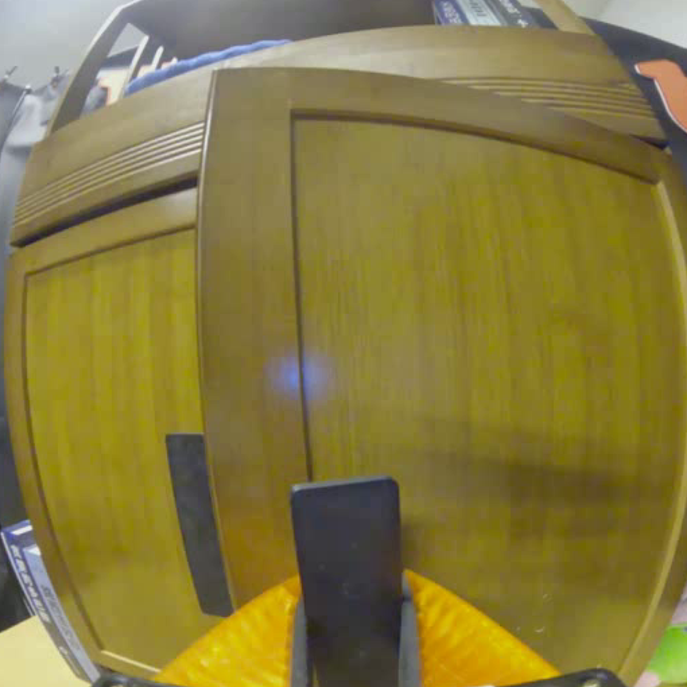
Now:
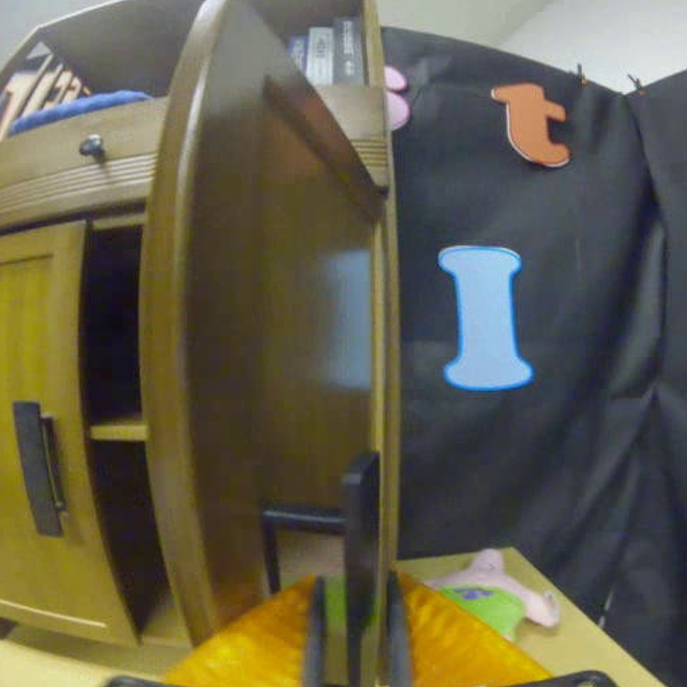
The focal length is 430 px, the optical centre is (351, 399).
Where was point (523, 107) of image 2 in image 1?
[669, 83]
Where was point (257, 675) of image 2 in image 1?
on the gripper
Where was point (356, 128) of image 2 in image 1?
[592, 76]
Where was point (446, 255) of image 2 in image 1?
hidden
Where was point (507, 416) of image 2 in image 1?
out of view
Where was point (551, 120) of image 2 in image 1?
out of view
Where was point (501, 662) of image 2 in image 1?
on the gripper
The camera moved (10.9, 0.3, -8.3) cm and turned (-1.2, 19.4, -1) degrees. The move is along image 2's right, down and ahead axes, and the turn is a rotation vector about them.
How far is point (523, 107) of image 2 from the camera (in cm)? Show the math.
Same point in image 1: (669, 83)
Lens distortion: too large to triangulate
Depth: about 72.0 cm
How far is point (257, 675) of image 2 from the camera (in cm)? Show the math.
Same point in image 1: it moves with the camera, so can't triangulate
Depth: about 8.0 cm
